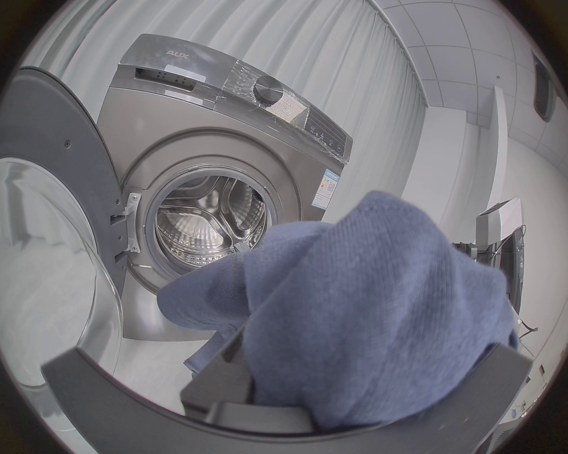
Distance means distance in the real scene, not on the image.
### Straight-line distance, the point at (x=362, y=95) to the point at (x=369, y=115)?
~7.1 inches

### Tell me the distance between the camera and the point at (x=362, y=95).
~35.6 inches

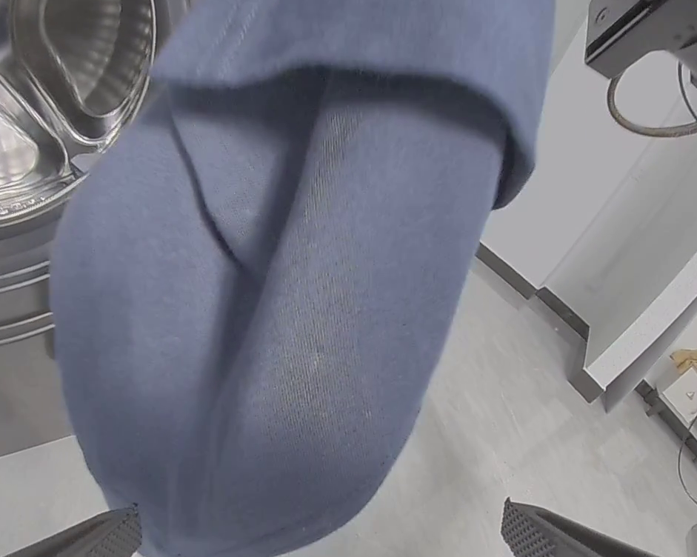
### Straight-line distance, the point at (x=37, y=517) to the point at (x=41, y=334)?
~10.0 inches

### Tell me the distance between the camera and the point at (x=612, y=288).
~90.9 inches

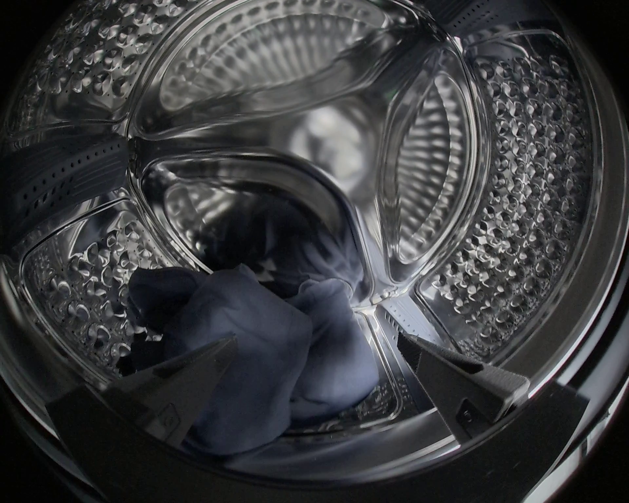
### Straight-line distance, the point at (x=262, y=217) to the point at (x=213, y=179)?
~2.8 inches

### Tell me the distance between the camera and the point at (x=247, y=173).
~6.5 inches

